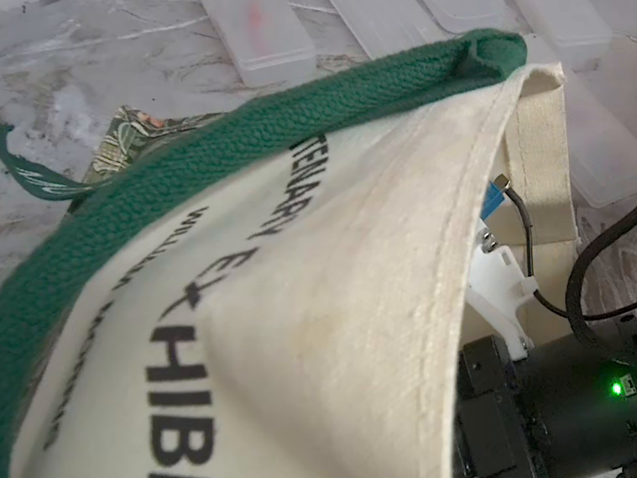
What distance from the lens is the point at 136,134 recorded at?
1.622 ft

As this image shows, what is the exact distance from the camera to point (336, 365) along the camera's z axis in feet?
0.364

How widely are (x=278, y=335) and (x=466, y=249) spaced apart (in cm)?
4.3

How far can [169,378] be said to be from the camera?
0.136 metres

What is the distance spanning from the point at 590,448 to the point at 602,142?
37.3 centimetres

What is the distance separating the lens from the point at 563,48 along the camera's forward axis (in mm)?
562

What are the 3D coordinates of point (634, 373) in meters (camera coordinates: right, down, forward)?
(0.118, 0.048, 0.189)

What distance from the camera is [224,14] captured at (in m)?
0.592

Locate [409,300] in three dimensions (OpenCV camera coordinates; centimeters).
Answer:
(1.8, 1.1, 10.8)

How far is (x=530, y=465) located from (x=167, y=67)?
47.4 centimetres

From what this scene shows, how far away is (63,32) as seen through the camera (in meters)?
0.593

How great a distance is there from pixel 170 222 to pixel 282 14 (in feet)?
1.456

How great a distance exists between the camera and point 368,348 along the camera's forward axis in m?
0.108

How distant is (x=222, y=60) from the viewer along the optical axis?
57.2 centimetres

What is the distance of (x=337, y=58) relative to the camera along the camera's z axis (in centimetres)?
57.2

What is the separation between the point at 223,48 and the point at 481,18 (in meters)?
0.261

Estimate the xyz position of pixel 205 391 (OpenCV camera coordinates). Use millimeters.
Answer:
(-22, 31, 130)
